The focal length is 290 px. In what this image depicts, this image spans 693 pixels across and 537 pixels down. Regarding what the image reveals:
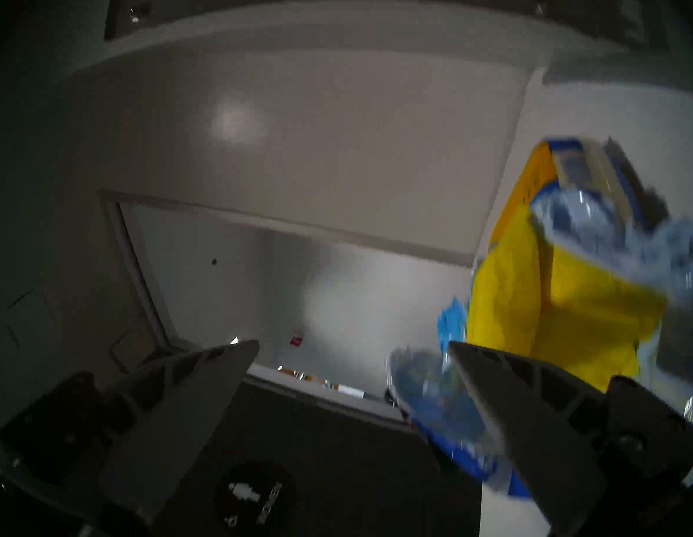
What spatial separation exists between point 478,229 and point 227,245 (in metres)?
2.260

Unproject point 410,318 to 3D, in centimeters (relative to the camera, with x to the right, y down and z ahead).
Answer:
(68.2, 52.6, 296.2)

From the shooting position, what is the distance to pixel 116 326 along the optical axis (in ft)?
4.149

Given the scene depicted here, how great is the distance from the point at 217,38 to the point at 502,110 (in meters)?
0.568

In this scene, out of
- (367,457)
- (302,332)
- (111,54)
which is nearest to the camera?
(111,54)

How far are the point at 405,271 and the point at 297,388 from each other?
1.658 m

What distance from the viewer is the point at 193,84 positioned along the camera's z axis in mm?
700

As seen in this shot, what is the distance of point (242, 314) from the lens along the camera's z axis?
301.3 cm

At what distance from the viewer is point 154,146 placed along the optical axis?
0.840 meters

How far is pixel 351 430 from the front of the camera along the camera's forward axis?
1.201m

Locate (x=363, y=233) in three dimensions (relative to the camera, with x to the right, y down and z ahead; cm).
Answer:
(4.8, -9.7, 77.7)

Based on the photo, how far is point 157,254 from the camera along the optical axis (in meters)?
1.844

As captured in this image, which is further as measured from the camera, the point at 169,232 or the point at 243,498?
the point at 169,232

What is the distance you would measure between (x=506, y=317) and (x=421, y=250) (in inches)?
24.91

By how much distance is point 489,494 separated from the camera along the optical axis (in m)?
0.286

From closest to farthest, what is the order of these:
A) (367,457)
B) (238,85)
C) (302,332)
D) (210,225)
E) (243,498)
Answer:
1. (238,85)
2. (243,498)
3. (367,457)
4. (210,225)
5. (302,332)

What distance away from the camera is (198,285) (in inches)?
89.98

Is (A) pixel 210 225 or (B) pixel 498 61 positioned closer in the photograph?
(B) pixel 498 61

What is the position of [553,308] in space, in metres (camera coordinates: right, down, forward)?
(0.112, 0.021, 0.141)

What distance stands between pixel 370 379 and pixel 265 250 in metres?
2.122

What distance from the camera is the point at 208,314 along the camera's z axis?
8.223 feet

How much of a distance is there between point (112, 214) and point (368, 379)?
3330 mm

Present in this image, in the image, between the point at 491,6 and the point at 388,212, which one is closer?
the point at 491,6
